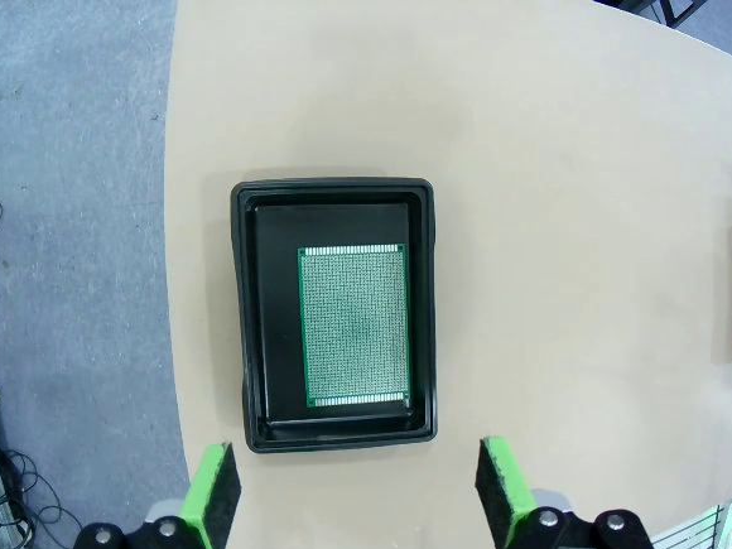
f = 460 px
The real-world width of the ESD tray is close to 13.5 cm.
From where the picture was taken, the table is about 35.9 cm away.
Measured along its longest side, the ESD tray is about 19.1 cm.
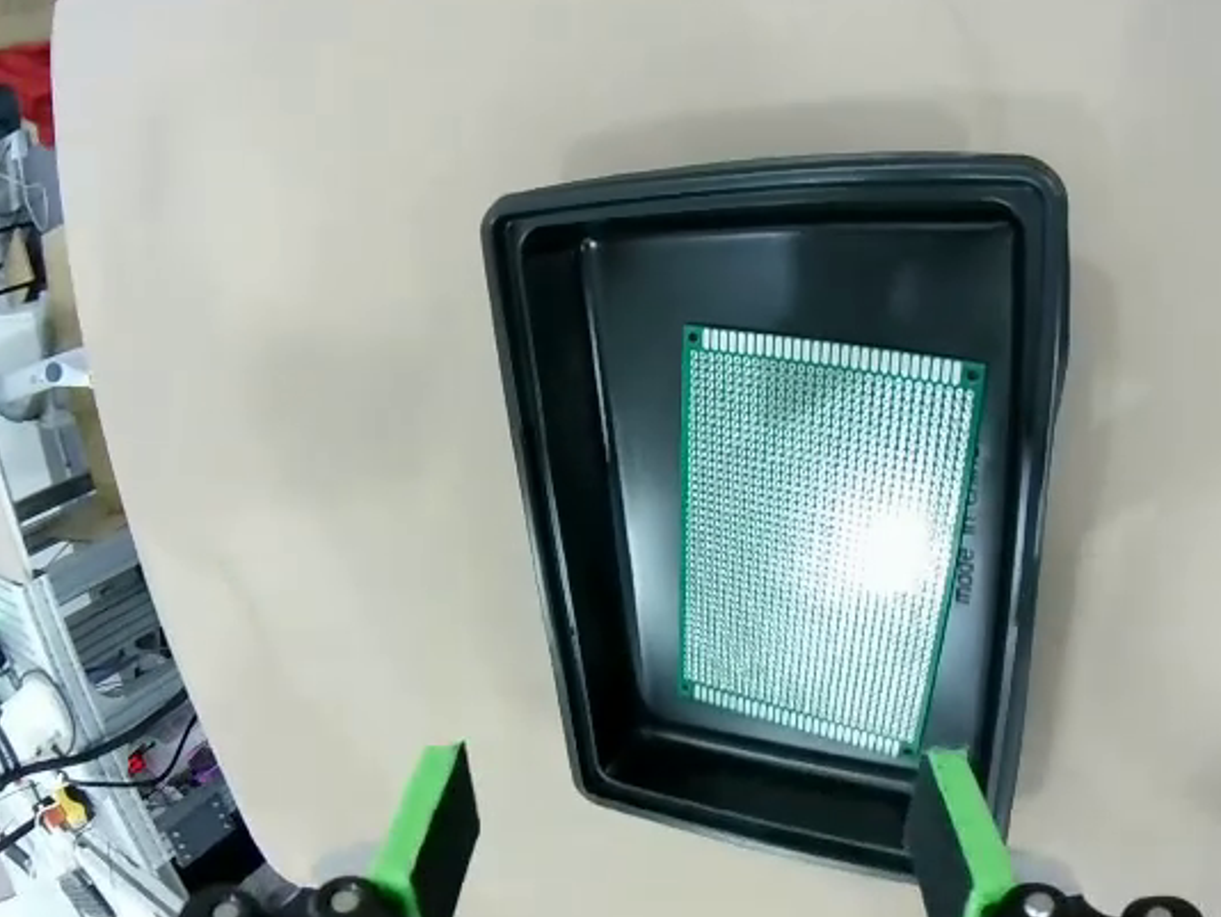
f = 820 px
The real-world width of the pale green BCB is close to 7.8 cm.
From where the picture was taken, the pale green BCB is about 22.0 cm away.
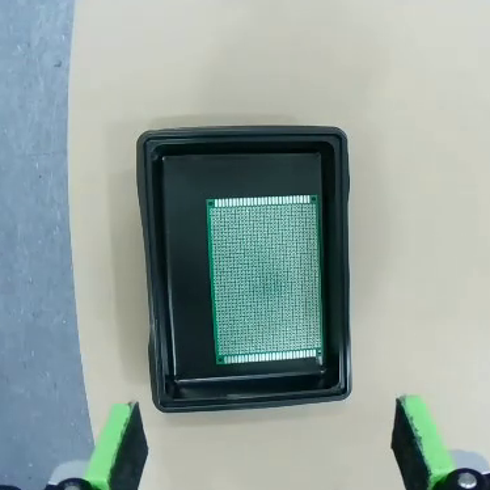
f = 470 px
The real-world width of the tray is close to 13.2 cm.
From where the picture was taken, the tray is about 33.1 cm away.
